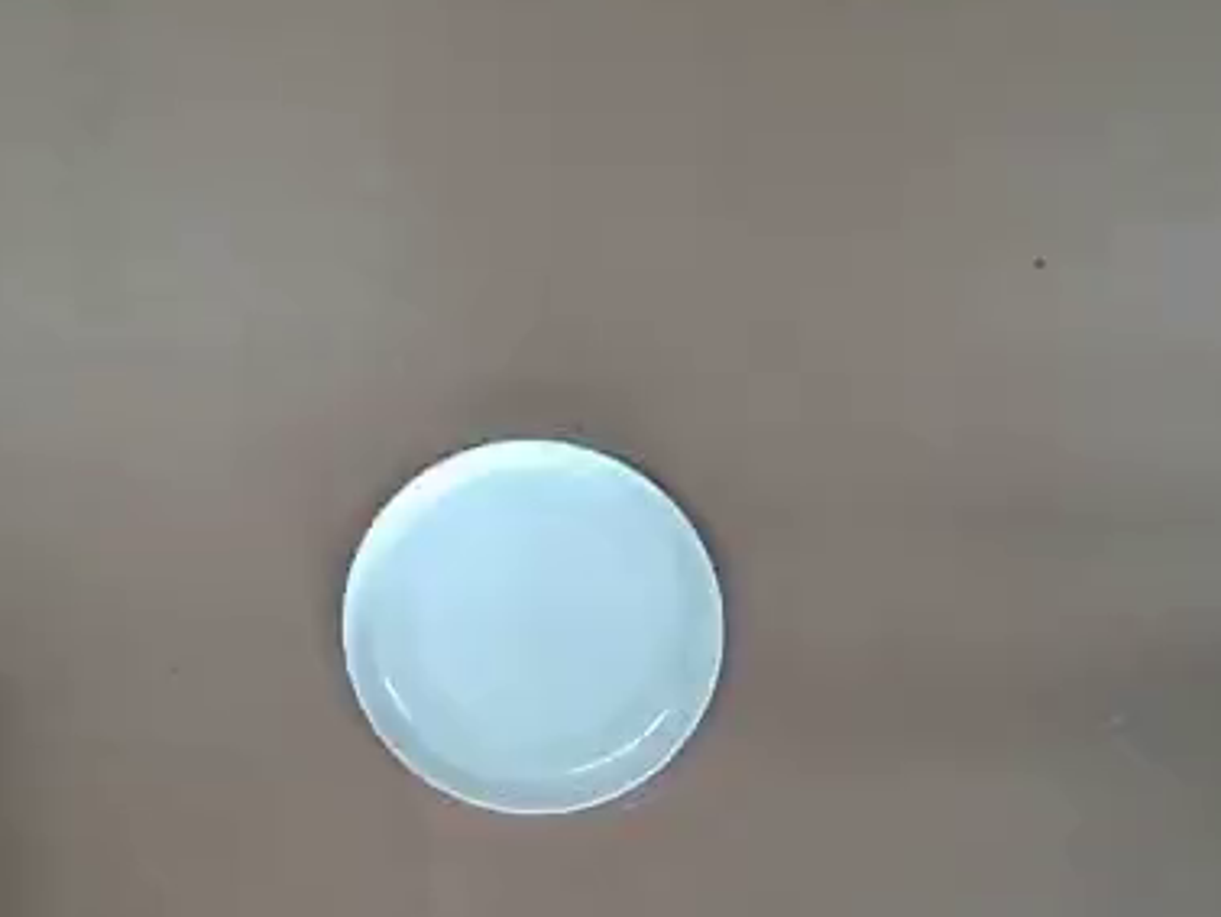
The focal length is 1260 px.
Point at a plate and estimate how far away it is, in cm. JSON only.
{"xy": [529, 614], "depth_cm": 62.1}
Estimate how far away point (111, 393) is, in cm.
62.3
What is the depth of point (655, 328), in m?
0.603
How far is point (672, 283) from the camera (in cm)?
59.8
